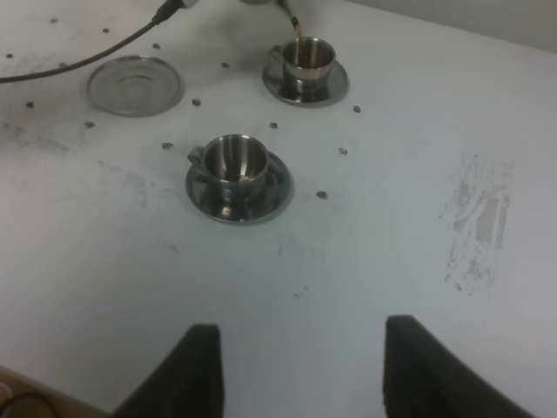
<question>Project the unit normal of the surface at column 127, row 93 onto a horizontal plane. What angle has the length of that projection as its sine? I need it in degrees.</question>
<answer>1 degree</answer>
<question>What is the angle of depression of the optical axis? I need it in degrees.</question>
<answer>49 degrees</answer>
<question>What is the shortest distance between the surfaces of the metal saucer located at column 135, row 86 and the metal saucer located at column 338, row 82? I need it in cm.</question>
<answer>8.6 cm</answer>
